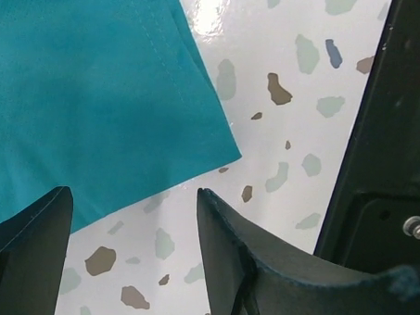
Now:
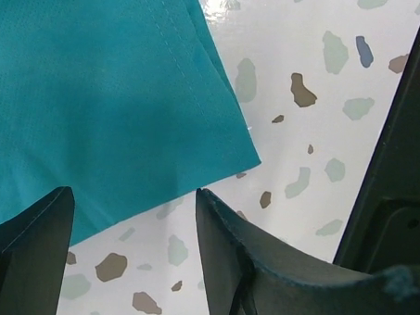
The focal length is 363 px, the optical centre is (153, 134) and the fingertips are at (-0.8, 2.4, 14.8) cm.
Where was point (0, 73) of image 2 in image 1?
out of view
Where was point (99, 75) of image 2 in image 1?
[90, 72]
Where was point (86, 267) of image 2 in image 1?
[76, 261]
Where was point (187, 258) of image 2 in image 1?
[174, 251]
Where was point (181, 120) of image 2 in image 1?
[167, 116]
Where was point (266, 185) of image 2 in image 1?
[247, 180]
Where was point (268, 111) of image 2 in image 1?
[247, 108]
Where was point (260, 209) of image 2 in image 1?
[243, 203]
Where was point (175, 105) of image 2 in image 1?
[161, 101]
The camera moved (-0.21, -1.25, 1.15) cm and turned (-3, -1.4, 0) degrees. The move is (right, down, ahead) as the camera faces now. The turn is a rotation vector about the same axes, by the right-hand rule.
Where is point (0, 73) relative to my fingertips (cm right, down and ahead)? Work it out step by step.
Same point in image 1: out of view, so can't triangulate
Depth ≈ 16.1 cm
Right of the camera = (x - centre x) × depth / focal length = (0 - 153) × 16.1 / 363 = -6.8 cm
Down from the camera = (y - centre y) × depth / focal length = (73 - 134) × 16.1 / 363 = -2.7 cm
From the fingertips = (right, down, depth) - fingertips = (-6.8, -2.7, 16.1) - (-0.8, 2.4, 14.8) = (-6.0, -5.1, 1.3) cm
Between the fingers? no
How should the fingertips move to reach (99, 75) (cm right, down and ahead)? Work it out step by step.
Same point in image 1: (90, 72)
Lens distortion: small
Corrected for the turn = (90, 72) rotated by (3, 1.4, 0) degrees = (98, 53)
Shift in y = 53 - 75 = -22 px
Pixels from centre = 53 - 134 = -81 px
Depth = (focal length × move down - pixels from centre × move ahead) / shift = (363 × (-1.25) - (-81) × 1.15) / (-22) = (-453.75 - (-93.15)) / (-22) = -360.6 / (-22) = 16.4 cm
Right of the camera = (x - centre x) × depth / focal length = (99 - 153) × 16.4 / 363 = -2.4 cm
Down from the camera = (y - centre y) × depth / focal length = (75 - 134) × 16.4 / 363 = -2.7 cm
From the fingertips = (right, down, depth) - fingertips = (-2.4, -2.7, 16.4) - (-0.8, 2.4, 14.8) = (-1.6, -5.1, 1.6) cm
Between the fingers? no
